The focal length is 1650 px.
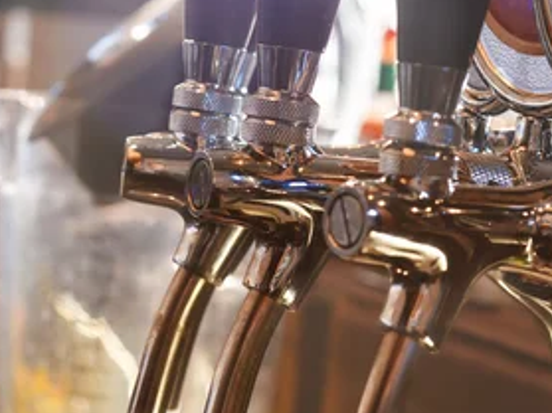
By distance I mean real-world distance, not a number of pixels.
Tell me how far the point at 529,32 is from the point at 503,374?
0.18 m

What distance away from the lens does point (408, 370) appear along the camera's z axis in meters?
0.44

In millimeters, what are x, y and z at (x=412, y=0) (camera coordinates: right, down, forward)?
(36, -54, 434)

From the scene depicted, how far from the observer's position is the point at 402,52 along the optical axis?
44cm

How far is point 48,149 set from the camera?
827mm

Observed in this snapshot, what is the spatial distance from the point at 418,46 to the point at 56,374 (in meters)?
0.43

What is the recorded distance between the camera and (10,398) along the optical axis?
32.9 inches

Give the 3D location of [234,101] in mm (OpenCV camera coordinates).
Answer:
(-14, -34, 538)

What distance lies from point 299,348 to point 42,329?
13cm

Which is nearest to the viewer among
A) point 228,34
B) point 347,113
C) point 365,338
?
point 228,34

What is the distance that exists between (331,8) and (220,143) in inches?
2.7

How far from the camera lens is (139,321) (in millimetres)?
788

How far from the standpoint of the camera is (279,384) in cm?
85

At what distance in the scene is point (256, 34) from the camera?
0.51 meters

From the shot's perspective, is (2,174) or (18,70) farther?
(18,70)

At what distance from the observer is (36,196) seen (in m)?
0.83

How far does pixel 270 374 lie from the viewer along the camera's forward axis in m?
0.78

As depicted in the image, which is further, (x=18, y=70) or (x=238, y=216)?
(x=18, y=70)

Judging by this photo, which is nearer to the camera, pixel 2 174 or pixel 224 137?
pixel 224 137

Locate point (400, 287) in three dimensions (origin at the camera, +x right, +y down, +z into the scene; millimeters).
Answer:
(33, 22, 446)

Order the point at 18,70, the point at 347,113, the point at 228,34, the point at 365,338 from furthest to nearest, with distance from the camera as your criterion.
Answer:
the point at 18,70, the point at 347,113, the point at 365,338, the point at 228,34

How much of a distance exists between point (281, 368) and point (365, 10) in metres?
0.30

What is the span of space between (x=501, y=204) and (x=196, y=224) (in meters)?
0.12
